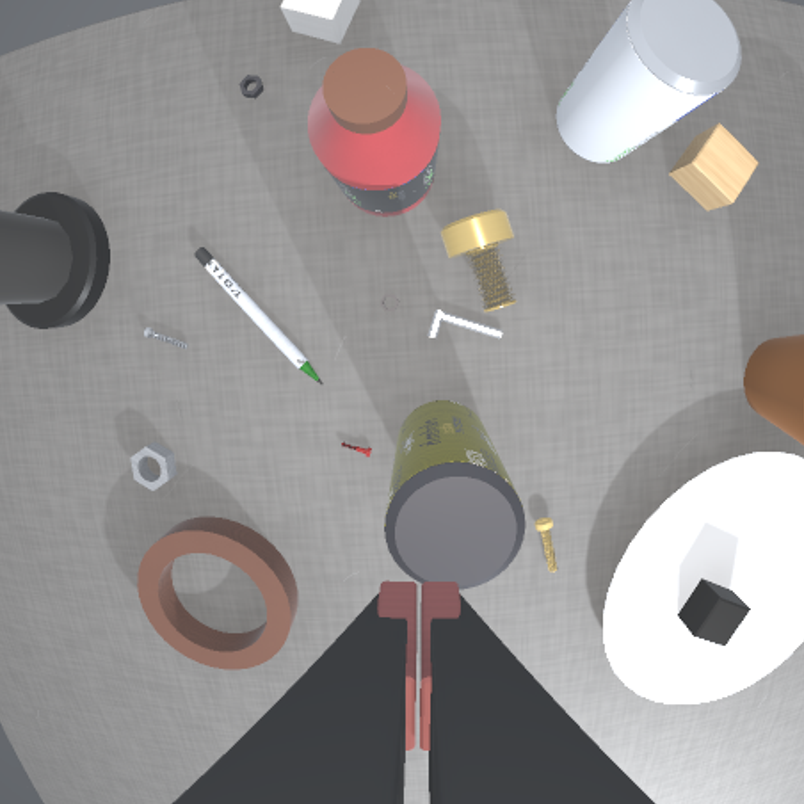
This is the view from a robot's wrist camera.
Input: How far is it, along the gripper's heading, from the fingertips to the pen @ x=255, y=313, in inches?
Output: 8.8 inches
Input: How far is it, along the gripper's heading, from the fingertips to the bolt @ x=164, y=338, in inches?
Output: 8.9 inches
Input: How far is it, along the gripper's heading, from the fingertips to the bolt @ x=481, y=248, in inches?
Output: 8.0 inches
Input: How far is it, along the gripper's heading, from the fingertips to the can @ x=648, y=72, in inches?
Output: 4.0 inches
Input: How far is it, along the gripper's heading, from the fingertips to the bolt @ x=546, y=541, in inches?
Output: 8.9 inches
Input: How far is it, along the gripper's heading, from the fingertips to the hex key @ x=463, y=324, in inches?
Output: 8.9 inches
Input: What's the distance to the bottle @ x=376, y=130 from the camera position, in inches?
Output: 7.7 inches
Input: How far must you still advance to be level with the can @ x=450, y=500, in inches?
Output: 3.9 inches
